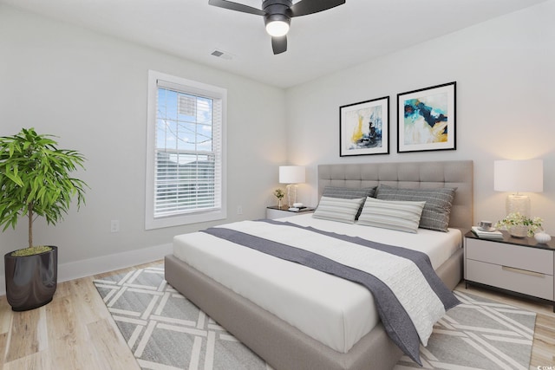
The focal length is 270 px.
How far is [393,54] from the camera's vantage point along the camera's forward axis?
11.3 ft

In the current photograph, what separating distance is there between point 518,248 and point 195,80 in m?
4.03

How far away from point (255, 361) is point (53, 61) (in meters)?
3.37

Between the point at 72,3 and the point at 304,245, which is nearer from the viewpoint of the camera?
the point at 304,245

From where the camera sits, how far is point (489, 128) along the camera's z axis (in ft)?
9.09

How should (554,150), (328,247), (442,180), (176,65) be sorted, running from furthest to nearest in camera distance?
(176,65), (442,180), (554,150), (328,247)

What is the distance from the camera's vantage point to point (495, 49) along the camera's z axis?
272cm

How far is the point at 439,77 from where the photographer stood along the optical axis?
308 centimetres

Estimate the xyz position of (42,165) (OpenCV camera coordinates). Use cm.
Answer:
(-190, -15, 214)

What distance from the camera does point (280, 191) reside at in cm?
460

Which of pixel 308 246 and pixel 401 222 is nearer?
pixel 308 246

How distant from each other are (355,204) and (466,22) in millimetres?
2241

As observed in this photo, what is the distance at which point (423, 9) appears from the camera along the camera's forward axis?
100 inches

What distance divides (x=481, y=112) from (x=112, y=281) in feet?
14.1

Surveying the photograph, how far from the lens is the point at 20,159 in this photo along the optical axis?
2.10m

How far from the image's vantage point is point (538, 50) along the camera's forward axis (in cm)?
250

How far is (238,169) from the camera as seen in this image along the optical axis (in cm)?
424

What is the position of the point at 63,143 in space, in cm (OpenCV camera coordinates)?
(-224, -44, 278)

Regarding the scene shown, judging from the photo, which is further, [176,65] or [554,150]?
[176,65]

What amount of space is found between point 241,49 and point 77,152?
2.20 meters

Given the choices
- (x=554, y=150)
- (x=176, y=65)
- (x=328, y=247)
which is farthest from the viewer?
(x=176, y=65)

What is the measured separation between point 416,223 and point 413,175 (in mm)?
830

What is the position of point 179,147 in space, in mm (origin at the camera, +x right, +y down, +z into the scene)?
(-1355, -513, 3656)
